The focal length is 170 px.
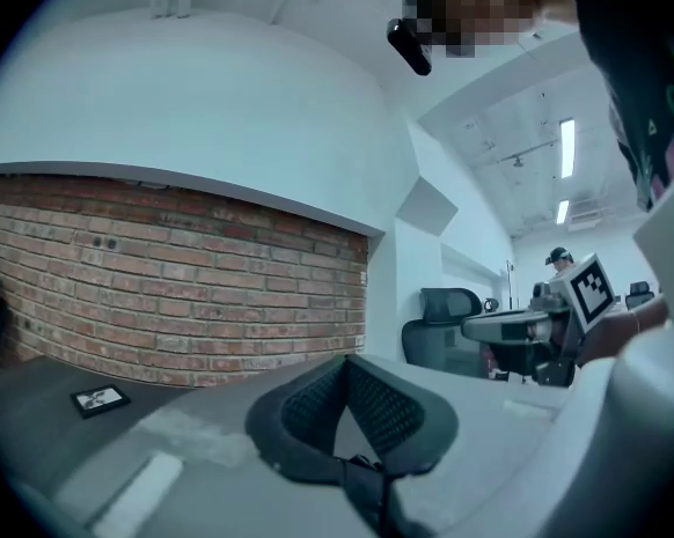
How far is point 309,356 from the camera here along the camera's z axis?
0.661 metres

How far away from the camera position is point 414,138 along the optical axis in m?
0.683

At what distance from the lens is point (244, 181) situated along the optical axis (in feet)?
1.516

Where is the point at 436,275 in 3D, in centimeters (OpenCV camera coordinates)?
(50.7, 3.8, 82.5)

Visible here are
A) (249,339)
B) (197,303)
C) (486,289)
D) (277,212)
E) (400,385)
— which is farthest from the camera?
(486,289)

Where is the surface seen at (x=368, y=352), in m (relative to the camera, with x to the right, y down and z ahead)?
(0.149, 0.395, 0.778)

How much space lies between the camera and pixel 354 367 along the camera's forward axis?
9.0cm

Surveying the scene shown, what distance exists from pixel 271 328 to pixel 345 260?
1.367 feet

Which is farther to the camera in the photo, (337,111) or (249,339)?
(337,111)

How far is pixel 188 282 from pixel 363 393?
63.2cm

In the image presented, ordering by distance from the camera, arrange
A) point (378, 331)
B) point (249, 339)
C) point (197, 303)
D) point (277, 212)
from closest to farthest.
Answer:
point (197, 303), point (249, 339), point (277, 212), point (378, 331)

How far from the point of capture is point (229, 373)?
505 mm

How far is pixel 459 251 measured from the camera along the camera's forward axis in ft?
3.654

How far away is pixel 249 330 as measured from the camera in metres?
0.559

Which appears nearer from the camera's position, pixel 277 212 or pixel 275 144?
pixel 275 144

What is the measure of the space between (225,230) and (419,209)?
0.817 meters

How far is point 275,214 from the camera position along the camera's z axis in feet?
2.080

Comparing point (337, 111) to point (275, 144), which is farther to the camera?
point (337, 111)

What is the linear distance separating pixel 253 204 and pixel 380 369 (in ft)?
2.219

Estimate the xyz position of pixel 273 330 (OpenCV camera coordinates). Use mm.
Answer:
(-230, 225, 602)

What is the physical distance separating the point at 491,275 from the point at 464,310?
1.622m

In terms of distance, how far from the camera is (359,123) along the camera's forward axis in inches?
29.12

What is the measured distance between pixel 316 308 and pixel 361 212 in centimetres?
43.2
